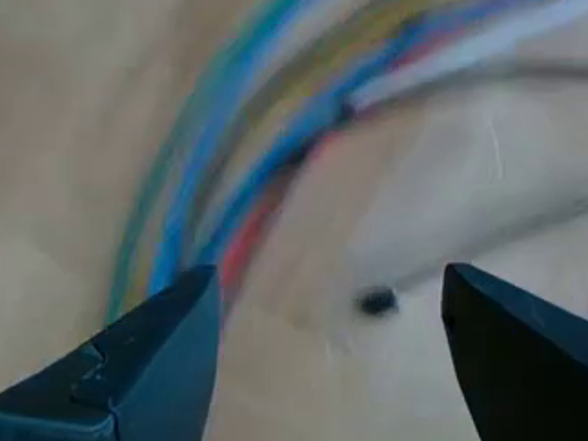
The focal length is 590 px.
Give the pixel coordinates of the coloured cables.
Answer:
(303, 99)

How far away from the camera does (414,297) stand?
5.77 inches

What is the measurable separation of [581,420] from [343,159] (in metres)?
0.096

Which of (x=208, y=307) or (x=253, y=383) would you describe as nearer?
(x=208, y=307)

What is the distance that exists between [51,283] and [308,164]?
6.8cm

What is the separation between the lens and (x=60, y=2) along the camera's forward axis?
15.3cm

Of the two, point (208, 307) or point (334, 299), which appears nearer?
point (208, 307)

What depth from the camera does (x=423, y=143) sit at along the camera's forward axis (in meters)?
0.158

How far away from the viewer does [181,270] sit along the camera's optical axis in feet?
0.458

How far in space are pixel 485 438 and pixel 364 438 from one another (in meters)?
0.049

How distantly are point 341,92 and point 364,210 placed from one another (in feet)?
0.110

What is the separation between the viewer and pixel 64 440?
45mm

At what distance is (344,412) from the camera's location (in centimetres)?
13.7

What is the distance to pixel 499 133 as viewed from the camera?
162 mm

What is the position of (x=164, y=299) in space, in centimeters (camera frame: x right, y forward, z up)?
(-1.9, 8.6, -1.1)

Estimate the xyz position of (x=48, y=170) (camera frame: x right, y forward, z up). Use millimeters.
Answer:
(-60, 141, 12)

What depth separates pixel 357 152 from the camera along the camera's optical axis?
154 millimetres

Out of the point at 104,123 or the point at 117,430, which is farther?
the point at 104,123
